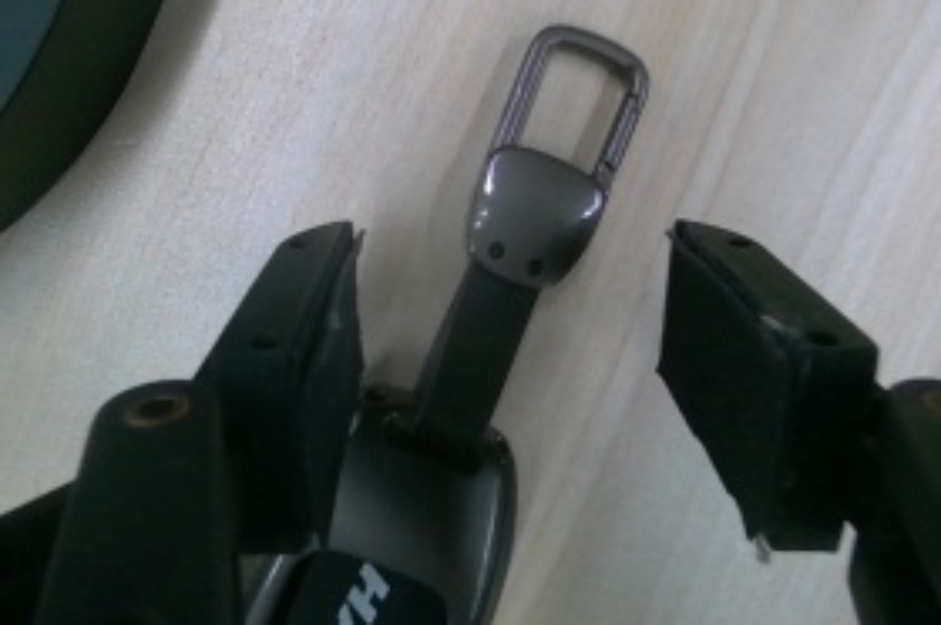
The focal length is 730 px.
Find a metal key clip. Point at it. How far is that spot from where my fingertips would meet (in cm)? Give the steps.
Where the fingertips would meet: at (506, 280), depth ≈ 11.4 cm
Metal key clip: at (539, 199), depth ≈ 11.7 cm
Forward = object depth - fingertip depth = 11.7 - 11.4 = 0.3 cm
Right of the fingertips ≈ 0.6 cm
Down from the fingertips ≈ -1.3 cm
Distance = √(forward² + right² + down²) = √(0.3² + 0.6² + (-1.3)²) = 1.5 cm
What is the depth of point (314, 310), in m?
0.077
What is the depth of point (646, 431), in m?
0.131
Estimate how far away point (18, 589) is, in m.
0.059
